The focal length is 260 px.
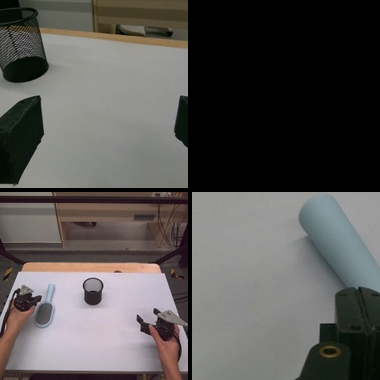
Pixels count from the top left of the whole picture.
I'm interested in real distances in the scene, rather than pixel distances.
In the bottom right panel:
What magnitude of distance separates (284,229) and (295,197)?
0.136 ft

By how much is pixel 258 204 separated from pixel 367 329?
7.24 inches

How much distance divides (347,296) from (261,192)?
0.177 m

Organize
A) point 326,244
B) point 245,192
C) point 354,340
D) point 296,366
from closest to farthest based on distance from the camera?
1. point 354,340
2. point 296,366
3. point 326,244
4. point 245,192

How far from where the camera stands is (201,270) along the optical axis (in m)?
0.199

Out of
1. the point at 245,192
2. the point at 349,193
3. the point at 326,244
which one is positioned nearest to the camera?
the point at 326,244

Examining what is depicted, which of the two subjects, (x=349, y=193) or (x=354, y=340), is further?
(x=349, y=193)

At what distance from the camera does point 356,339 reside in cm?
7.6

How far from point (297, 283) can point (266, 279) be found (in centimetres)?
2.2

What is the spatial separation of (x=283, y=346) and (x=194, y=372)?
50 mm

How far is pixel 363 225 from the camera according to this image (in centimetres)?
19.7

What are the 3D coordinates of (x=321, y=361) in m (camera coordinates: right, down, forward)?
(0.009, 0.019, 0.066)

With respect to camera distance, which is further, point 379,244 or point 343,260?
point 379,244

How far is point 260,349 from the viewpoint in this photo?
153 millimetres

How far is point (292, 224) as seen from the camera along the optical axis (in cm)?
21.3

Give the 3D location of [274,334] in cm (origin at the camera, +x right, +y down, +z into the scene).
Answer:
(-0.6, 2.9, 15.7)

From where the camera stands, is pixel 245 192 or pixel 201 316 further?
pixel 245 192

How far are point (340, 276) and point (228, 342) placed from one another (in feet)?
0.255

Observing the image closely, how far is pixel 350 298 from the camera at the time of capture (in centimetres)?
9.5

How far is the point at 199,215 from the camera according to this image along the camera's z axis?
23.9cm

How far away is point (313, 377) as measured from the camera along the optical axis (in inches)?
2.40

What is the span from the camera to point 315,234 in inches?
6.87

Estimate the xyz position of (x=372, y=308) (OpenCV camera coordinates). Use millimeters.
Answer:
(30, 8, 87)
